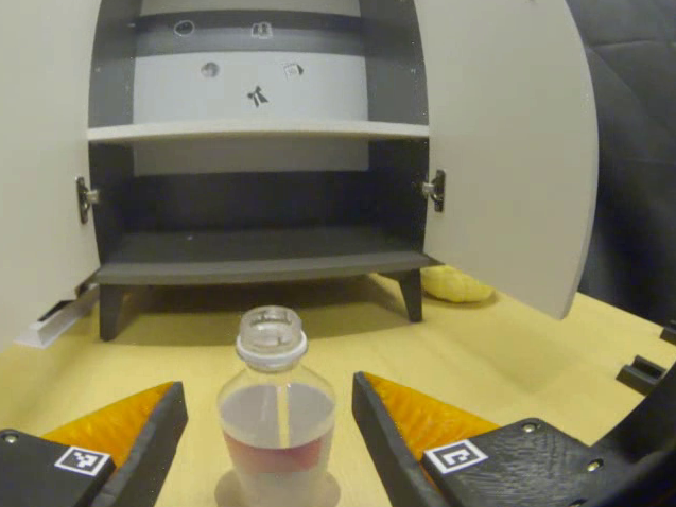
(1) From the camera, how far is the spot at (241,225), in meters?
Solution: About 0.64 m
(2) How far away from the viewer does the spot at (395,34) sit, in meters?
Solution: About 0.49 m
(3) What's the depth of the spot at (27,29) in this frame, in meters?
Solution: About 0.13 m
